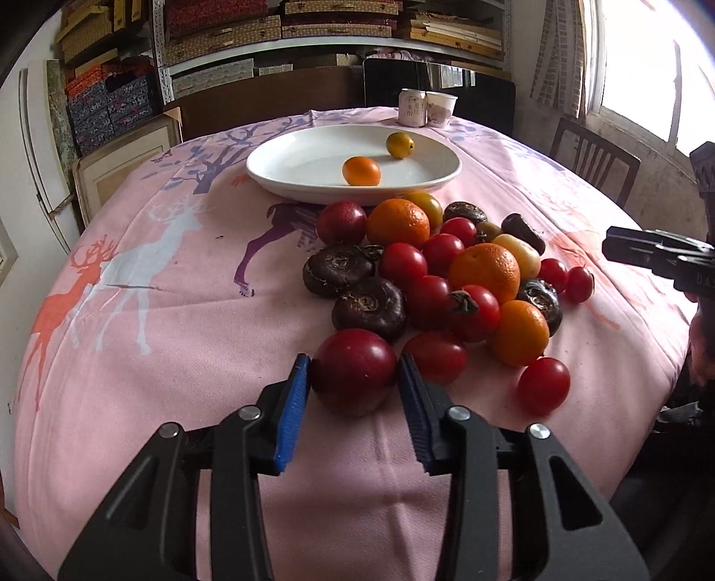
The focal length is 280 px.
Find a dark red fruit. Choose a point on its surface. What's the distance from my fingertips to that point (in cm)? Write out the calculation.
Where the fingertips would meet: pixel (353, 366), depth ≈ 13.1 cm
Dark red fruit: pixel (353, 366), depth ≈ 10.7 cm
Ahead = object depth - fingertip depth = 10.7 - 13.1 = -2.4 cm
Right of the fingertips ≈ 0.0 cm
Down from the fingertips ≈ -0.6 cm
Total distance = √(ahead² + right² + down²) = √((-2.4)² + 0.0² + (-0.6)²) = 2.5 cm
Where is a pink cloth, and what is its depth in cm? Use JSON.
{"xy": [197, 311], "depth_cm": 17.0}
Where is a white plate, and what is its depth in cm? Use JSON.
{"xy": [299, 166], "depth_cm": 32.5}
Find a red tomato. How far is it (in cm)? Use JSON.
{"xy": [544, 382], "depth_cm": 10.4}
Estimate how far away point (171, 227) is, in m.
0.248
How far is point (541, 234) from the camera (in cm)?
23.4
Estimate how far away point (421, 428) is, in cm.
7.5
